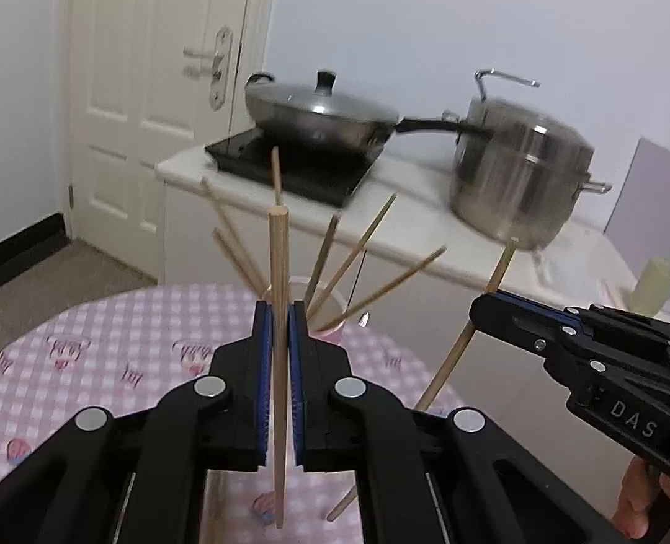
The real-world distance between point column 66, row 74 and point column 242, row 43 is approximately 86.5 centimeters.
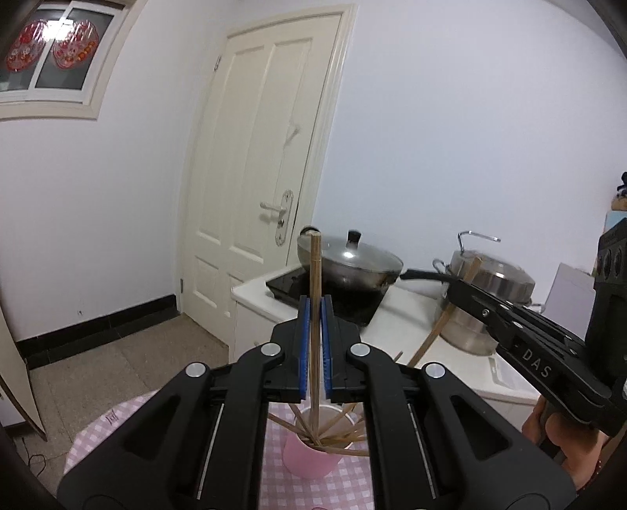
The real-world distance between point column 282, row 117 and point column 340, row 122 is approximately 29.4 centimeters.
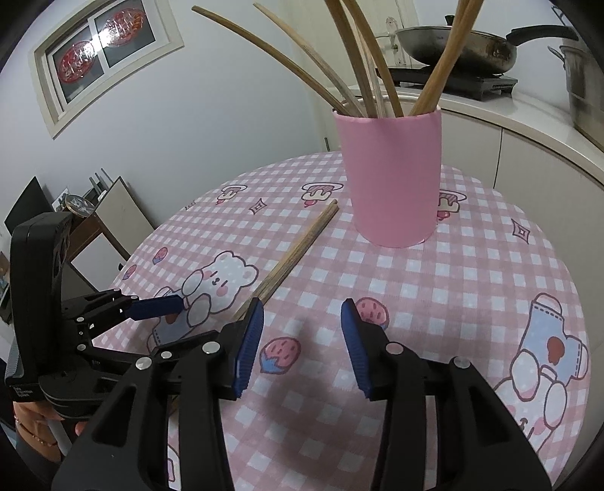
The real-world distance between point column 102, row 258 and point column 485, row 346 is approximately 121.2 centimeters.
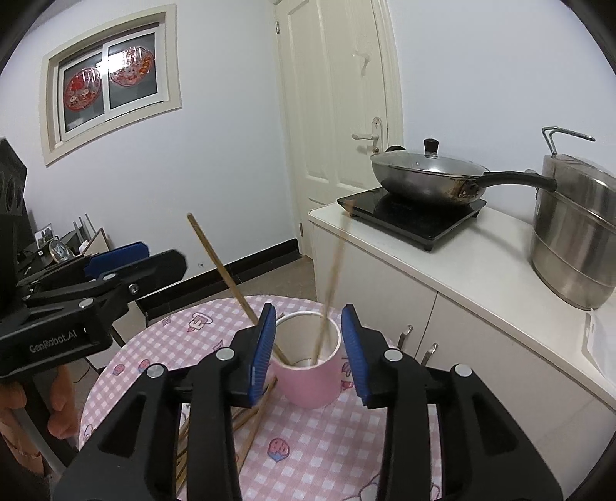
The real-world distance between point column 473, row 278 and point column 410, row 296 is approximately 12.5 centimeters.
